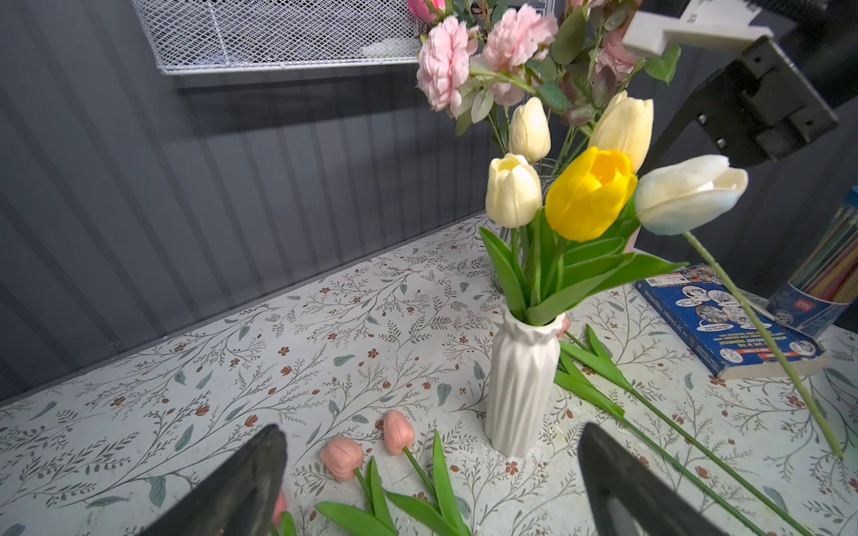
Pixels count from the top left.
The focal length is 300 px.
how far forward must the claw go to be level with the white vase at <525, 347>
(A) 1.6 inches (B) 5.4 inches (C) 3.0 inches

(B)

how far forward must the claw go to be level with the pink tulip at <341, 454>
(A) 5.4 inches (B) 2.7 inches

(A)

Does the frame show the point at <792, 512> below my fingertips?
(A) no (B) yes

(B)

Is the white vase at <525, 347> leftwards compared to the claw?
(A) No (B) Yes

(A)

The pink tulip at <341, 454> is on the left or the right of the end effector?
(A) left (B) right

(A)

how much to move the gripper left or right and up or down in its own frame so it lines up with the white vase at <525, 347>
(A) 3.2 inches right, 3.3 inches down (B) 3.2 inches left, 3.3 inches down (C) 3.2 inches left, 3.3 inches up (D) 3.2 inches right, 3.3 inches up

(A)

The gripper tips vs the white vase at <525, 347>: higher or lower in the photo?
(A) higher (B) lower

(B)

